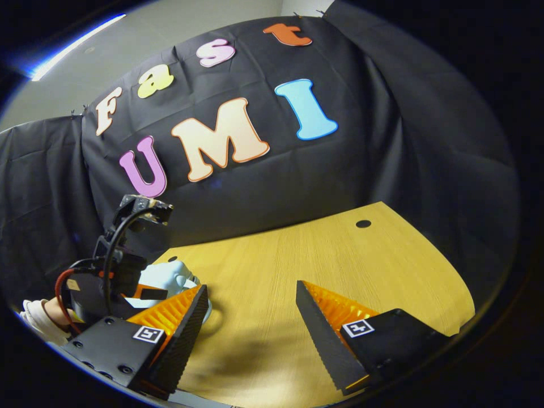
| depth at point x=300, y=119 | 64.7cm |
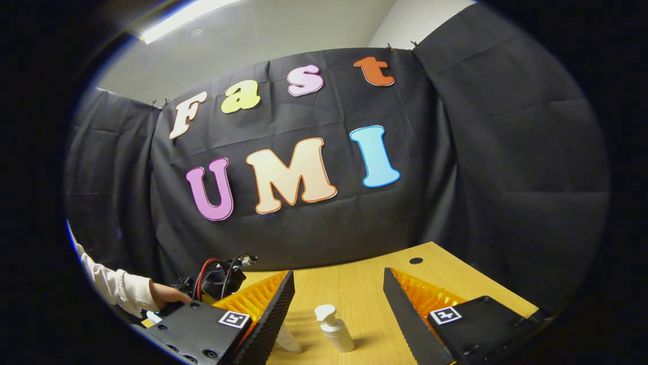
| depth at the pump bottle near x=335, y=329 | 20.9cm |
